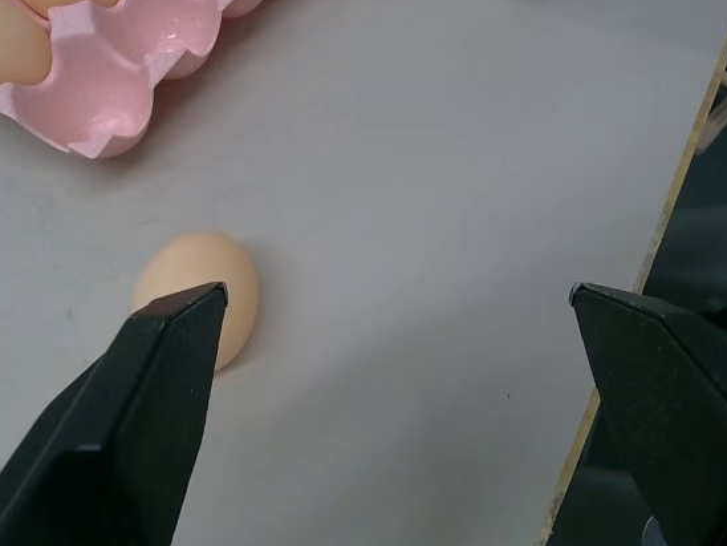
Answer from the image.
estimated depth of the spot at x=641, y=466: 3.2 in
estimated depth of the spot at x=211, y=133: 8.6 in
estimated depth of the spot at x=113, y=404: 2.4 in
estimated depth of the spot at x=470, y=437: 6.8 in
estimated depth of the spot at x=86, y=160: 8.2 in
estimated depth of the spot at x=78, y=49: 7.7 in
